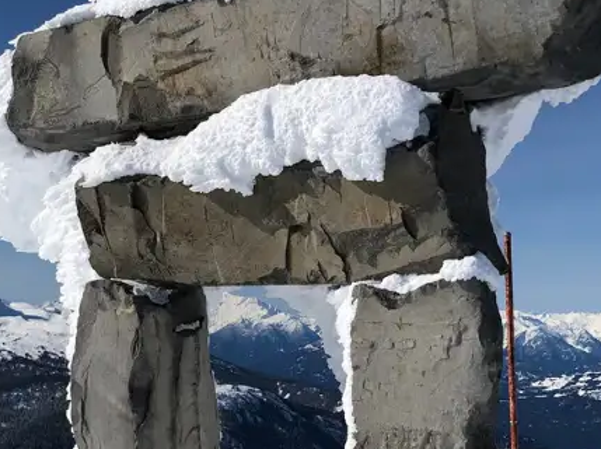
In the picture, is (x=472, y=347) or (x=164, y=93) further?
(x=164, y=93)

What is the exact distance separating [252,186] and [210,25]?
125 cm

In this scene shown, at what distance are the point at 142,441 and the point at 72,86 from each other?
2.95 metres

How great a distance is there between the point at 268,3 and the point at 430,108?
1.40 metres

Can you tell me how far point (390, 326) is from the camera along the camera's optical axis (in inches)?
214

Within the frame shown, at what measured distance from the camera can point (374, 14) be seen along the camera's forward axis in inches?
213

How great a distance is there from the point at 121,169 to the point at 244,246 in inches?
48.5

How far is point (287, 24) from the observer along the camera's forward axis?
5682mm

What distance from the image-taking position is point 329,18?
18.2ft

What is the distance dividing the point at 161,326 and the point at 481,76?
3.13 meters

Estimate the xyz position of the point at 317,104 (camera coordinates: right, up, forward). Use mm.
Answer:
(102, 800, 5447)

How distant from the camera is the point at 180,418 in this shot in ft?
21.7

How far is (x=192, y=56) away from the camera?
600 cm

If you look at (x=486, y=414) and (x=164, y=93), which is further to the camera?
(x=164, y=93)

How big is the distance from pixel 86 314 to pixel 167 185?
147cm

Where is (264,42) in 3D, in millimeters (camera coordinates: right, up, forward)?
(-265, 1288, 5756)

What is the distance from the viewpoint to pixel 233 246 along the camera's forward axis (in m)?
6.01

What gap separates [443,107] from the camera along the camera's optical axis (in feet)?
17.9

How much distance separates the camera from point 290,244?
5.80 meters

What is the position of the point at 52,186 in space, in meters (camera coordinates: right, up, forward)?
(-2.21, 0.34, 7.07)
